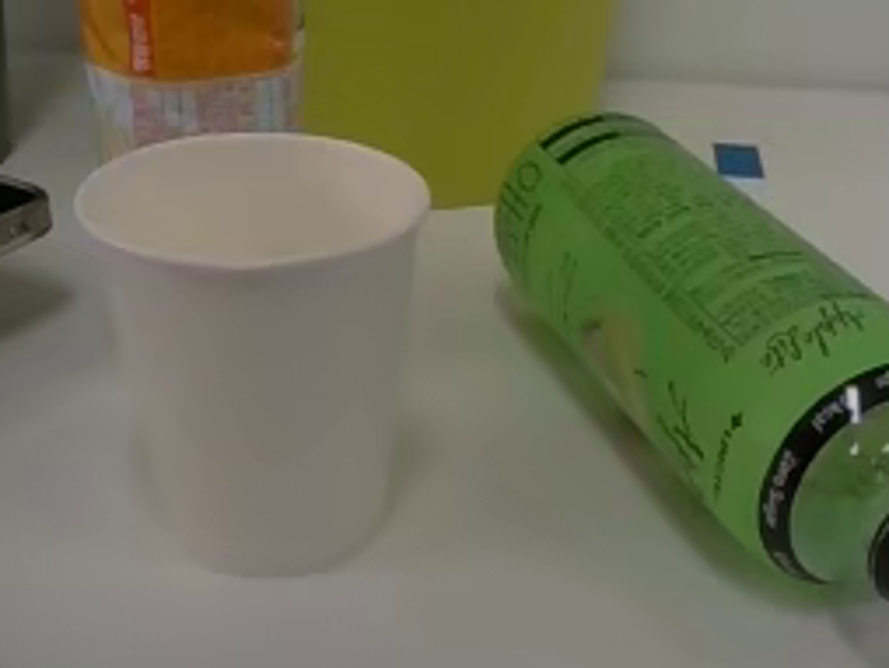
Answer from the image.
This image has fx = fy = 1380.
<question>length the white paper cup at (x=264, y=327) please</question>
<answer>0.098 metres</answer>
<question>How wide should I open the fingers to get around the white paper cup at (x=264, y=327)?</question>
<answer>0.058 metres</answer>
<question>Measure how far the green label at (x=701, y=316) and the white paper cup at (x=264, y=327) are from each other.</question>
<answer>0.101 metres</answer>
